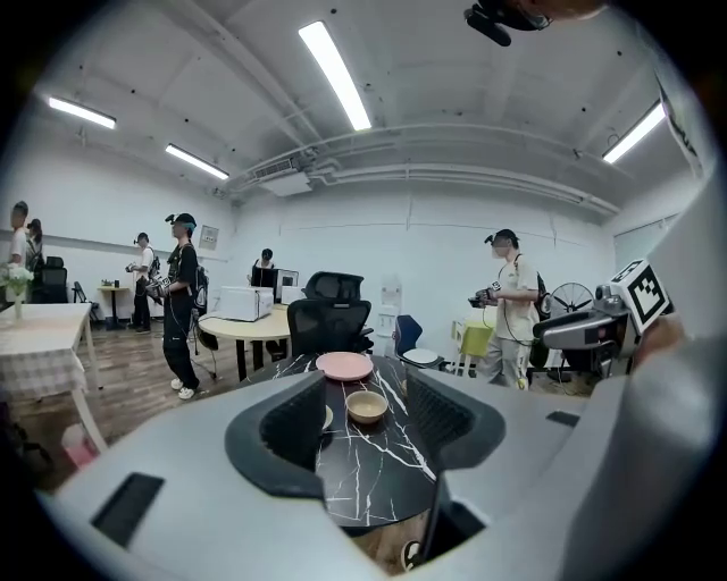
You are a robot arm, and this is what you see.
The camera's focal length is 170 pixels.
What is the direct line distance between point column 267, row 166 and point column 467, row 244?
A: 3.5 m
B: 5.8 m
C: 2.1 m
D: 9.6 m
A: 3.5 m
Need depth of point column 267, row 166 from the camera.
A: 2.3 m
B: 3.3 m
A: 2.3 m
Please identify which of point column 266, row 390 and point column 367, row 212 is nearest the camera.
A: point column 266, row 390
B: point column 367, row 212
A: point column 266, row 390
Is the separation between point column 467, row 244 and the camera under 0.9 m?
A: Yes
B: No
B: No
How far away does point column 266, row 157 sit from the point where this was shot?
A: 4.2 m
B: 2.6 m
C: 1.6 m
B: 2.6 m
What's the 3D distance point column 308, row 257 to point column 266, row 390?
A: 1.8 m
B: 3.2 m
B: 3.2 m
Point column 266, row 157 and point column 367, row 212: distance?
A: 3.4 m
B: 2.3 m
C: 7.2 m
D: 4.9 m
B: 2.3 m
